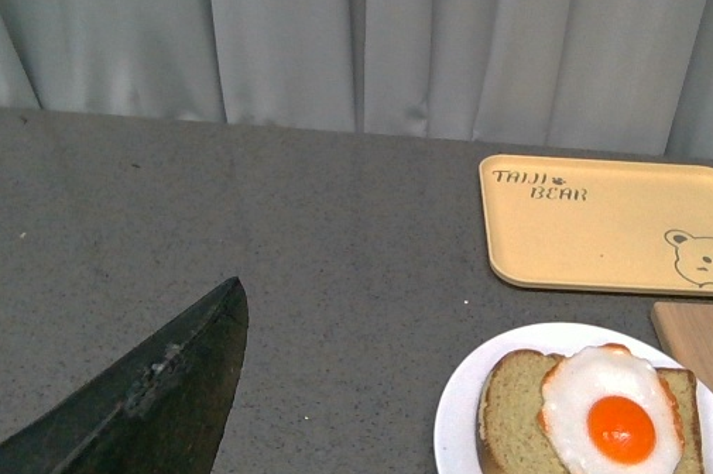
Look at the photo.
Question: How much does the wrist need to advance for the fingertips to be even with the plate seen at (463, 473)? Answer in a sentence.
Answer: That'd be 5.1 inches.

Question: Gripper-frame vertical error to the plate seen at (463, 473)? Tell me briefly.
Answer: 9.6 inches down.

